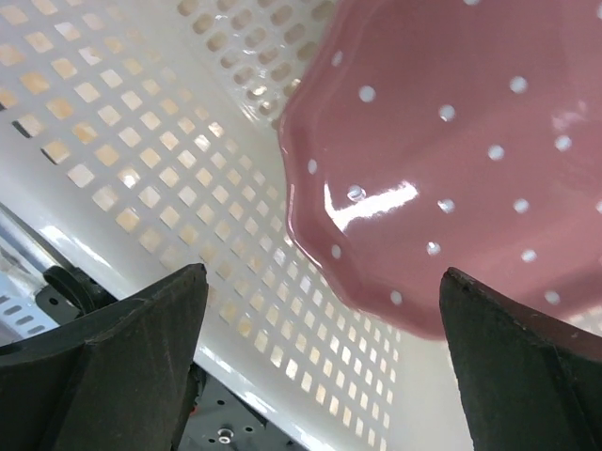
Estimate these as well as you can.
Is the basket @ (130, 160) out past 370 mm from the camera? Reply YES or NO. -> NO
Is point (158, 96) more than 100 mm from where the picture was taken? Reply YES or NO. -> YES
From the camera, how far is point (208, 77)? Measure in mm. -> 201
